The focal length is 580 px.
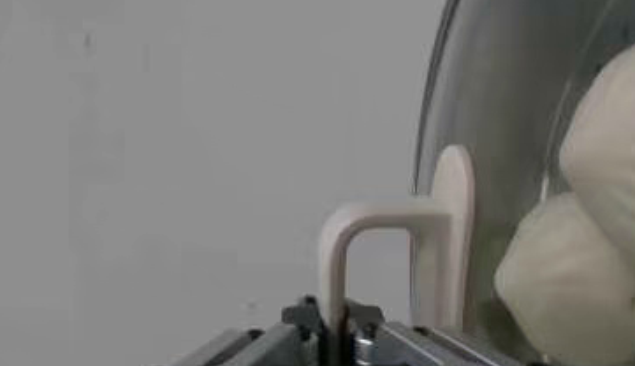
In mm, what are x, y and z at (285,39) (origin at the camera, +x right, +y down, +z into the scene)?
(-27, -120, 481)

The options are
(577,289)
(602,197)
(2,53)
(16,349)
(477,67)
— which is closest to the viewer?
(602,197)

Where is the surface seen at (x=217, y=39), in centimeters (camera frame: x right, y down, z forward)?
(-8.4, -11.9, 47.8)

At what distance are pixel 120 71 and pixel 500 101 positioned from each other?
326 millimetres

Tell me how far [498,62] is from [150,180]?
1.062 ft

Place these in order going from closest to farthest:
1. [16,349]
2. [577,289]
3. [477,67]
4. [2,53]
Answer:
[577,289]
[477,67]
[2,53]
[16,349]

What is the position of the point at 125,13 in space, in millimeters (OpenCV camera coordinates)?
(-159, -141, 472)

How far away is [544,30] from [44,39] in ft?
1.312

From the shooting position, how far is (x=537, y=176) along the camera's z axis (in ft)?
0.945

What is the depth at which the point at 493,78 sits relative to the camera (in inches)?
10.94

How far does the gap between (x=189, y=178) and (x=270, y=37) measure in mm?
138

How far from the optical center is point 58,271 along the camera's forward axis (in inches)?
19.83

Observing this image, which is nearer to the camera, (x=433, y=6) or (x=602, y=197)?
(x=602, y=197)

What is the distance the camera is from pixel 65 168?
492 millimetres

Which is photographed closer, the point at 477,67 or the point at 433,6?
the point at 477,67

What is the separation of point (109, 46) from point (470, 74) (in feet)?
1.056

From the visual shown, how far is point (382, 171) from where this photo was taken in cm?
50.2

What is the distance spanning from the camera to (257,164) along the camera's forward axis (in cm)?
49.6

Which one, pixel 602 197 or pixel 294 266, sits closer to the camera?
pixel 602 197

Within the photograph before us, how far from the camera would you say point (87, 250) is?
19.75 inches

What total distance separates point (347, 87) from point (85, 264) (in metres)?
0.277

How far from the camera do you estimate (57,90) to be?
18.99 inches

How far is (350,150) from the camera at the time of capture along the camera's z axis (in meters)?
0.498
